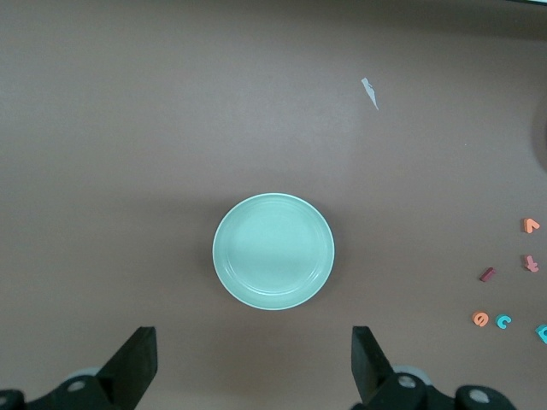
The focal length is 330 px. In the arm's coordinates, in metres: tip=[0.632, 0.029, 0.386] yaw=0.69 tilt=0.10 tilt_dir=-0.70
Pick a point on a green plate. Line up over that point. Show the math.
Green plate: pixel (274, 249)
Going straight down, the gripper lands at: (265, 203)
Gap right in the picture: about 0.013 m
Gap up in the picture: about -0.078 m
Picture right, in the arm's axes = (cos(yaw), sin(yaw)) = (cos(0.69), sin(0.69)) = (0.771, 0.637)
Picture up, in the arm's axes = (-sin(yaw), cos(yaw)) = (-0.637, 0.771)
Move = gap right * picture right + gap up * picture up = 0.013 * (0.771, 0.637) + (-0.078) * (-0.637, 0.771) = (0.060, -0.052) m
Goal = tip + move = (0.632, 0.029) + (0.060, -0.052) = (0.692, -0.023) m
Distance to move = sqrt(0.060^2 + (-0.052)^2) = 0.079 m
Lined up before the move (within 0.02 m)? 0.079 >= 0.02, so no
